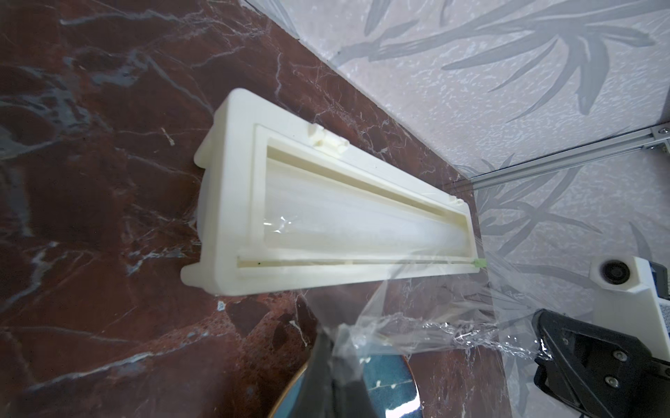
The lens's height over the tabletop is 6.9 inches.
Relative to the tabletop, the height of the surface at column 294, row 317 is 0.0 inches.
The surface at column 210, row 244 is 2.9 inches above the tabletop.
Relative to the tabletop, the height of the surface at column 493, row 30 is 6.1 inches.
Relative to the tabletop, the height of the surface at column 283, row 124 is 3.0 inches.
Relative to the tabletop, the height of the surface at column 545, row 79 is 7.6 inches.
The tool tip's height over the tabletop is 4.0 inches.
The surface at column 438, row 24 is 4.2 inches above the tabletop.
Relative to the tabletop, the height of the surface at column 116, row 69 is 0.0 inches.
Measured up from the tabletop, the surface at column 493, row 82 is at 5.2 inches.
